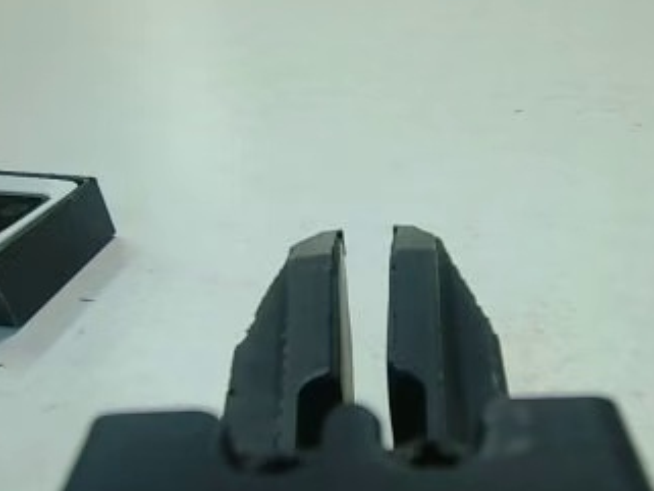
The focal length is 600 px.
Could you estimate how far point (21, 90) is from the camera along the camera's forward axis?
346 mm

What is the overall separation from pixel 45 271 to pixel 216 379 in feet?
0.220

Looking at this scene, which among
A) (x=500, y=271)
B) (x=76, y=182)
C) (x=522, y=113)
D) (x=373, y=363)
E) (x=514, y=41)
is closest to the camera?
(x=373, y=363)

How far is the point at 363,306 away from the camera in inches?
6.30

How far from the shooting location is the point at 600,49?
0.317 metres

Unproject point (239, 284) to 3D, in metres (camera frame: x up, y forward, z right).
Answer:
(-0.011, 0.177, -0.025)

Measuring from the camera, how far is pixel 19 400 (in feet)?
0.481

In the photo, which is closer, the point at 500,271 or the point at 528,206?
the point at 500,271

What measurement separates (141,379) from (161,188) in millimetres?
100

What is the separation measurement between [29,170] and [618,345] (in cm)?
23.1

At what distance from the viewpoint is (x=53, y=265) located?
181 mm

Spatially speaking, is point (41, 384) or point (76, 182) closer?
point (41, 384)

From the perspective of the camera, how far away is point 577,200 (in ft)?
0.641

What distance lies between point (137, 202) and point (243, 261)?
6.1cm

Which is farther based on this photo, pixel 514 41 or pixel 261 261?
pixel 514 41

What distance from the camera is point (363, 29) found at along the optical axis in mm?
386

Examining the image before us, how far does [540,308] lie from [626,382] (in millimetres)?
30

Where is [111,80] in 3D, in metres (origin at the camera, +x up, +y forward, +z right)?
(0.091, 0.347, -0.119)

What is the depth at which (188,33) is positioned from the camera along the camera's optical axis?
412 millimetres

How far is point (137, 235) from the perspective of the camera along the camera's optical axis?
20.6cm

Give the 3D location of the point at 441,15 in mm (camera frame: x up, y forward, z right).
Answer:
(151, 400, 75)

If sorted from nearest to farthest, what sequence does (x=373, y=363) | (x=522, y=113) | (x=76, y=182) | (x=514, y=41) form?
(x=373, y=363), (x=76, y=182), (x=522, y=113), (x=514, y=41)

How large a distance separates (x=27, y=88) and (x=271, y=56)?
134 mm
